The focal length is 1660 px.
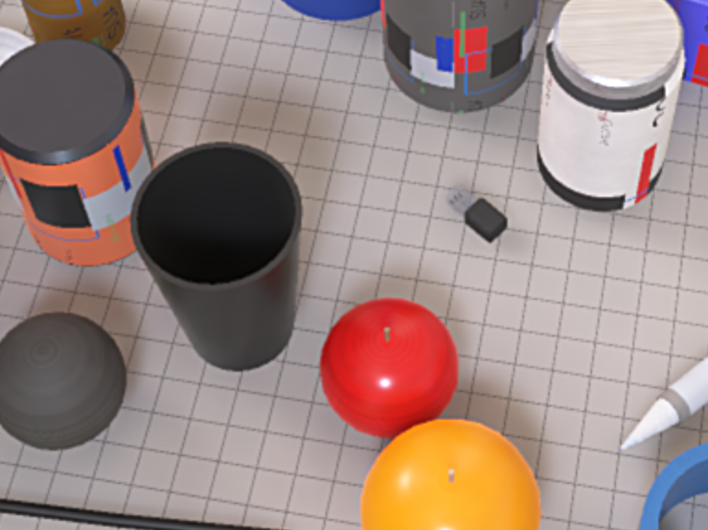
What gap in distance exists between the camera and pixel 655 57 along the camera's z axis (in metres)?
0.790

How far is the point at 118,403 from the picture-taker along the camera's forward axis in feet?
2.676

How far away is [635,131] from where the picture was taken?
0.817 meters

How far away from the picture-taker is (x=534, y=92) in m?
0.930

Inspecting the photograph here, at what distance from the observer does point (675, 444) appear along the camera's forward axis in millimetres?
826

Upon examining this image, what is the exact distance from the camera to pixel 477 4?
0.832 metres

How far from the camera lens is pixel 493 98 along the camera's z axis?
913 mm
